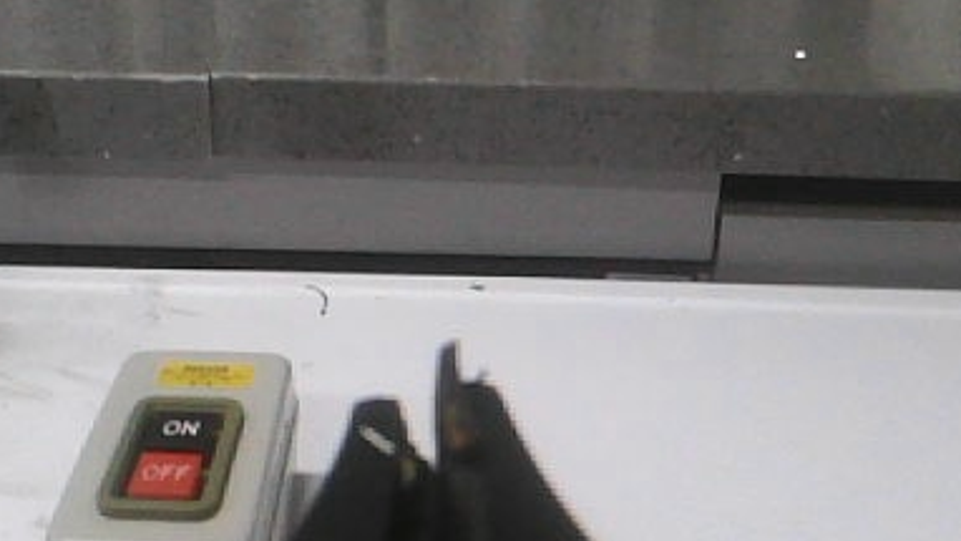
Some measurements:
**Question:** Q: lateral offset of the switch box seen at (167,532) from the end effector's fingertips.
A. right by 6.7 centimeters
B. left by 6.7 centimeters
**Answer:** B

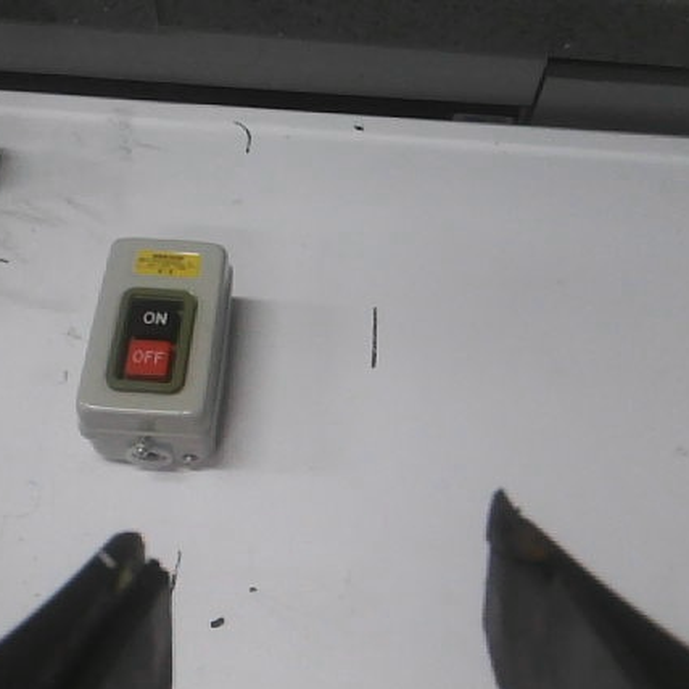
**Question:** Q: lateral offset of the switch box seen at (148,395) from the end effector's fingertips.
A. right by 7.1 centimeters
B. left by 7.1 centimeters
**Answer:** B

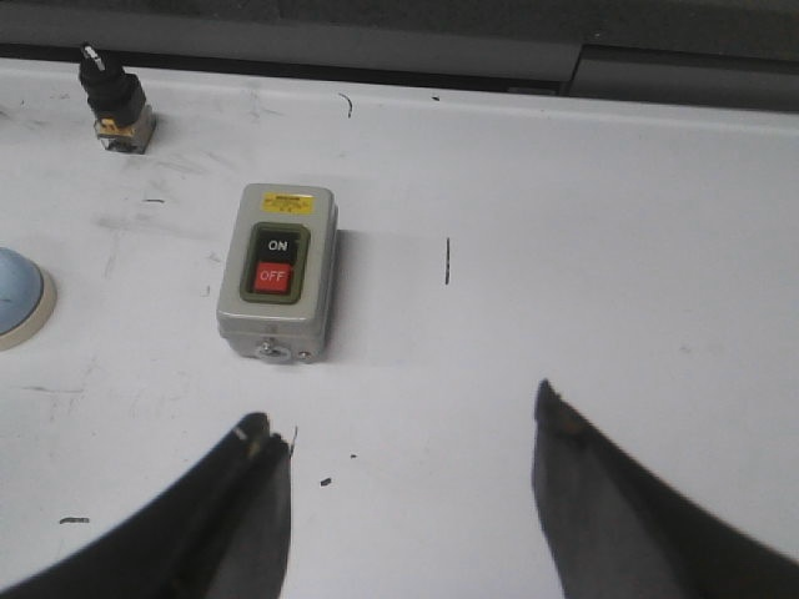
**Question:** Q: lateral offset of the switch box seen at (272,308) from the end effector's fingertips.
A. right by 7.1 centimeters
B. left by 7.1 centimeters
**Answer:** B

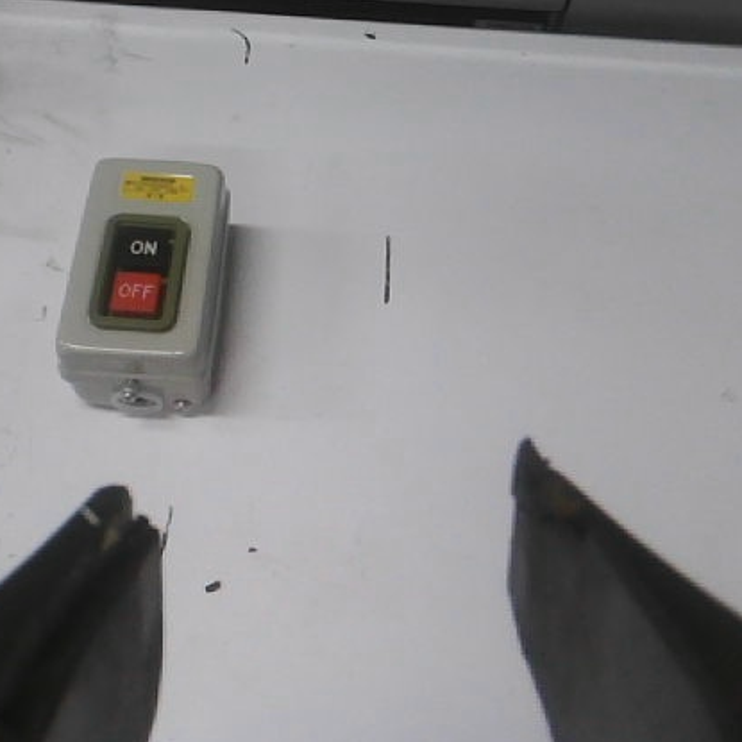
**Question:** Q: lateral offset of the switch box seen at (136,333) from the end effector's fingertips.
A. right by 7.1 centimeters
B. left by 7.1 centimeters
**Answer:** B

